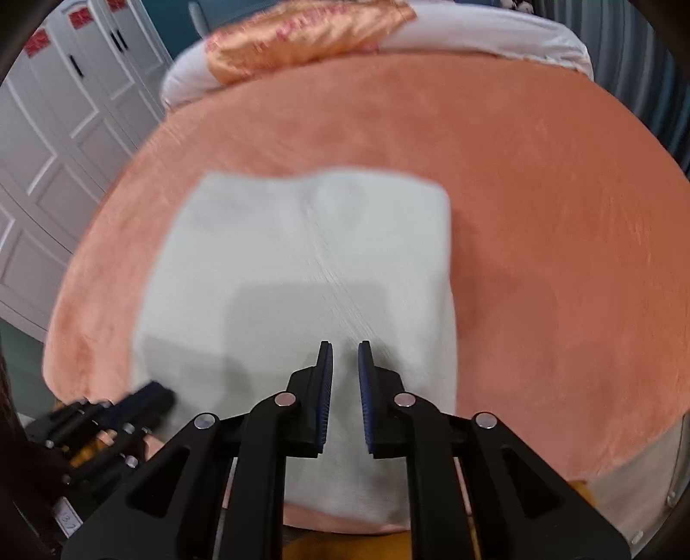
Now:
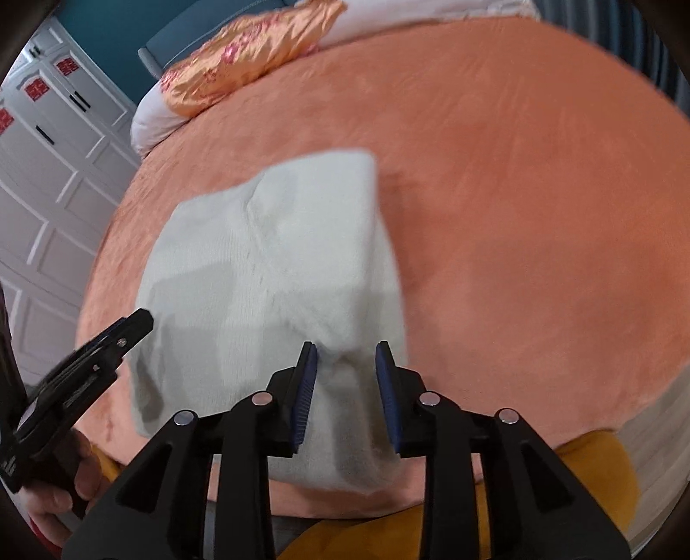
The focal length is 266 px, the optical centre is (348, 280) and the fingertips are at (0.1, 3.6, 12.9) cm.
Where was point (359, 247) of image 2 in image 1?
[435, 291]
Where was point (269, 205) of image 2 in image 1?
[333, 215]
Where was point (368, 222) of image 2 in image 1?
[441, 265]
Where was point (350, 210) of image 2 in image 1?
[427, 249]
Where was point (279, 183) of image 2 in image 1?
[345, 194]
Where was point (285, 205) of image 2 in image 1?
[351, 220]
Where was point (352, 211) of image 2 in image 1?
[429, 251]
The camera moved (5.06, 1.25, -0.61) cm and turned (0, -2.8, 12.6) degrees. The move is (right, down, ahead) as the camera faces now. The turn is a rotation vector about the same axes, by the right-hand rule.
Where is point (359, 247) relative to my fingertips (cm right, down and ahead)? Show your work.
In image 1: (435, 291)
Lens distortion: small
Without the rotation = (435, 291) rotated by (0, 2.8, -12.6) degrees = (450, 270)
Parallax in x = 450 - 359 = 91 px
Pixels from centre = 450 - 348 = 102 px
Depth = (focal length * move right - pixels from centre * move ahead) / parallax = (266 * 5.06 - 102 * (-0.61)) / 91 = (1345.96 - (-62.22)) / 91 = 1408.18 / 91 = 15.5 cm
Right of the camera = (x - centre x) * depth / focal length = (359 - 348) * 15.5 / 266 = 0.6 cm
Down from the camera = (y - centre y) * depth / focal length = (247 - 280) * 15.5 / 266 = -1.9 cm
From the fingertips = (right, down, depth) - fingertips = (0.6, -1.9, 15.5) - (0.1, 3.6, 12.9) = (0.5, -5.5, 2.6) cm
Between the fingers? no
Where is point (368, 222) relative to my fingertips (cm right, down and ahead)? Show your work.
In image 1: (441, 265)
Lens distortion: small
Without the rotation = (441, 265) rotated by (0, 2.8, -12.6) degrees = (450, 243)
Parallax in x = 450 - 368 = 82 px
Pixels from centre = 450 - 348 = 102 px
Depth = (focal length * move right - pixels from centre * move ahead) / parallax = (266 * 5.06 - 102 * (-0.61)) / 82 = (1345.96 - (-62.22)) / 82 = 1408.18 / 82 = 17.2 cm
Right of the camera = (x - centre x) * depth / focal length = (368 - 348) * 17.2 / 266 = 1.3 cm
Down from the camera = (y - centre y) * depth / focal length = (222 - 280) * 17.2 / 266 = -3.8 cm
From the fingertips = (right, down, depth) - fingertips = (1.3, -3.8, 17.2) - (0.1, 3.6, 12.9) = (1.2, -7.4, 4.3) cm
Between the fingers? no
